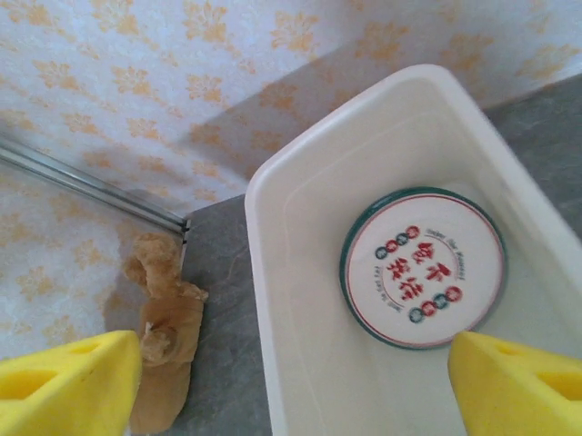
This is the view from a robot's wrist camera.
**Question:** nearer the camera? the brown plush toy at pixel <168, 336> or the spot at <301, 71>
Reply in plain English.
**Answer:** Going with the spot at <301, 71>.

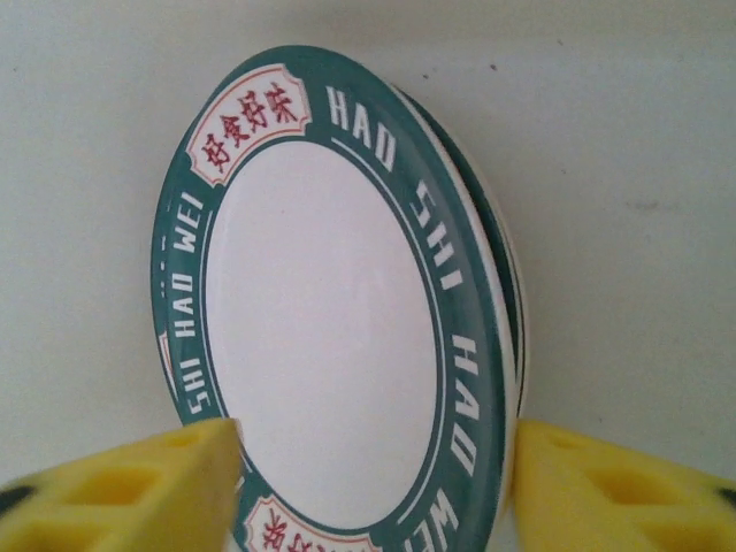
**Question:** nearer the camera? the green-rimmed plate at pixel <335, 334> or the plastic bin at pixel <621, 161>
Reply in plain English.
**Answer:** Going with the plastic bin.

